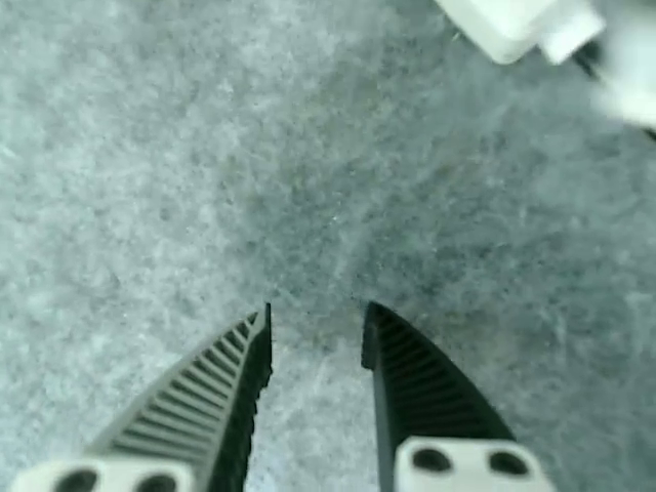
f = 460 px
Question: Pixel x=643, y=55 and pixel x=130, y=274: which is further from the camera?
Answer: Pixel x=130, y=274

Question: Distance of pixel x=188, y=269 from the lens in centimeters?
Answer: Approximately 13.8 centimetres

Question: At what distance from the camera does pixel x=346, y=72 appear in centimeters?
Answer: Approximately 12.3 centimetres

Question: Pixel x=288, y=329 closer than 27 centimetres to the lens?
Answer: Yes

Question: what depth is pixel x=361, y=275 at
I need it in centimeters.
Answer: Approximately 12.8 centimetres

